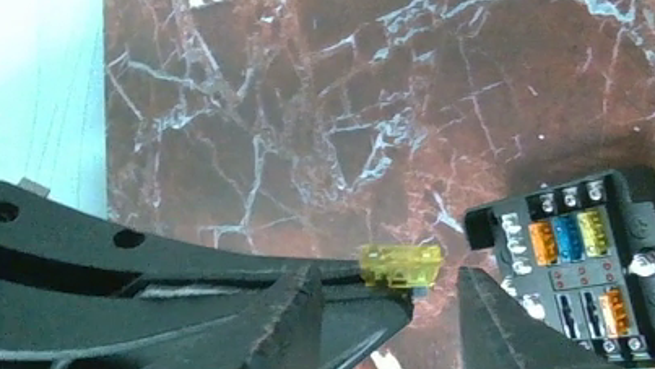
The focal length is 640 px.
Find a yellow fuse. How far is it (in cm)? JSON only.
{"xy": [400, 265], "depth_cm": 15.6}
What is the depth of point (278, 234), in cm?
48.4
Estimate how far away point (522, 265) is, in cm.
30.0
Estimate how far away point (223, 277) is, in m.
0.17
